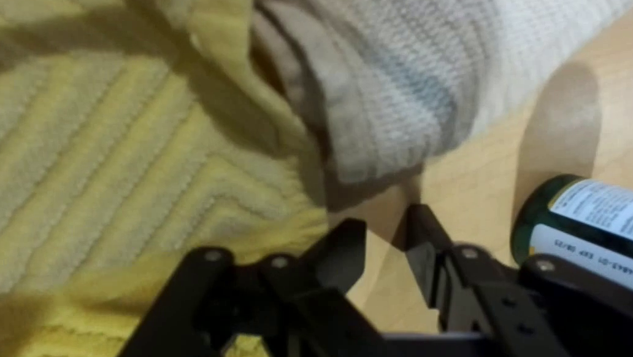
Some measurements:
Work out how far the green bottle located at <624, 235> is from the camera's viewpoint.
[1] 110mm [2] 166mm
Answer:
[2]
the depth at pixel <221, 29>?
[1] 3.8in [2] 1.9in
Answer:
[1]
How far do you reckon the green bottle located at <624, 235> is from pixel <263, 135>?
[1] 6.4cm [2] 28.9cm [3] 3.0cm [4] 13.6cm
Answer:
[4]
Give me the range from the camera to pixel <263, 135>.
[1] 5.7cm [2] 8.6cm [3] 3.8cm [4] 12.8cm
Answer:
[4]
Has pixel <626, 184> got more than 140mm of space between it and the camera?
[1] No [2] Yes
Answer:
[2]
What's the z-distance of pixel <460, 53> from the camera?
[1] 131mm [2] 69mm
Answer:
[1]
